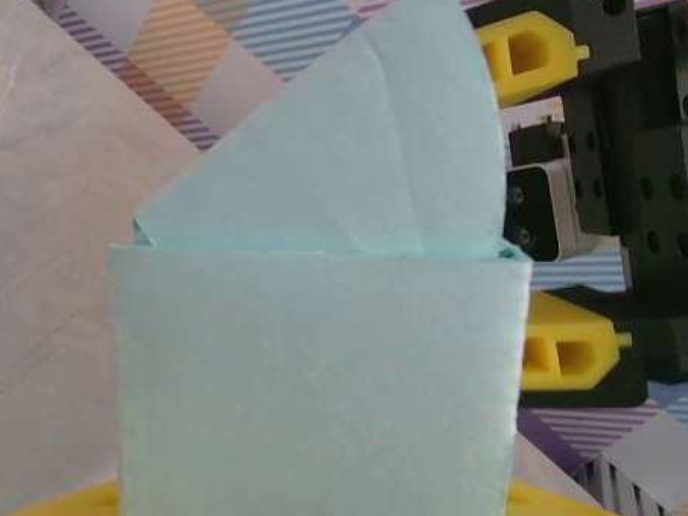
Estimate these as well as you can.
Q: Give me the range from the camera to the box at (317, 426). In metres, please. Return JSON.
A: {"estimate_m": 0.059}
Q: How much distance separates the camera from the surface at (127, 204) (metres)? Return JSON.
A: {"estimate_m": 0.410}
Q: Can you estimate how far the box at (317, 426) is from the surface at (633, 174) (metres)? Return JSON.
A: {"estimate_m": 0.160}
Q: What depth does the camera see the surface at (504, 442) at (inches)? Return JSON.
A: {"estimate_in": 2.4}
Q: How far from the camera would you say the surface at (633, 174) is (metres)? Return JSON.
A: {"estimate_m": 0.185}
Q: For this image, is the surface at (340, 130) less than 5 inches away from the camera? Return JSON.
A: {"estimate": true}
